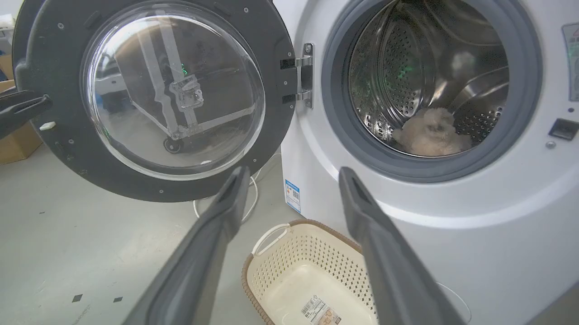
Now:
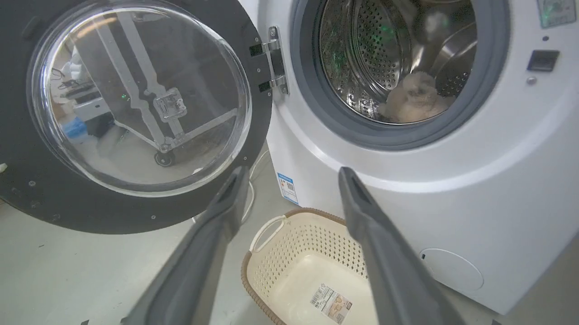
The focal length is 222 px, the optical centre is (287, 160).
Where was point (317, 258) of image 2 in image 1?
[312, 269]
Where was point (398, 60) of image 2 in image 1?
[419, 89]
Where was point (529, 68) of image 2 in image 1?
[550, 134]
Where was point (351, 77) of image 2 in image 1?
[370, 98]
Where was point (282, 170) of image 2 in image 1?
[290, 178]
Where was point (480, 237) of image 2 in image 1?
[476, 277]
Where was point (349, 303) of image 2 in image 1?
[338, 318]
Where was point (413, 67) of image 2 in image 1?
[433, 98]
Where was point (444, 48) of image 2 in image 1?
[467, 87]
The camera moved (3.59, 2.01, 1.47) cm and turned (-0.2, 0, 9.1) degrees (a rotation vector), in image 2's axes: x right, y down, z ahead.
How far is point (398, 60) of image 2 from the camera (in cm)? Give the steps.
In image 1: (419, 89)
Lens distortion: small
Without the rotation = (419, 89) rotated by (0.2, 0, -9.1) degrees = (406, 68)
Parallax in x = 406 - 398 = 8 px, too small to triangulate
Estimated depth ≈ 67.0 cm
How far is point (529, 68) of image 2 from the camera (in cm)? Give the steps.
In image 1: (550, 134)
Lens distortion: too large to triangulate
Estimated depth ≈ 23.0 cm
